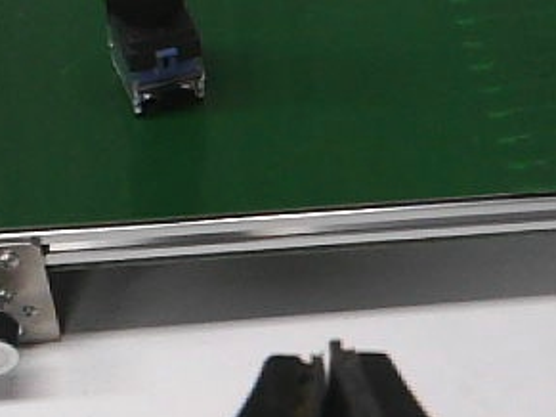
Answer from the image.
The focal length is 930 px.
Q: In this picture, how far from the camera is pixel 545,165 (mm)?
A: The depth is 367 mm.
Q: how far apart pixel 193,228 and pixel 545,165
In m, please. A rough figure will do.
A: Around 0.14 m.
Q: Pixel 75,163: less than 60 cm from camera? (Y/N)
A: Y
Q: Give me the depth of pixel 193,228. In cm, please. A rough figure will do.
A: It's about 35 cm away.
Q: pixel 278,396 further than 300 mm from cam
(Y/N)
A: N
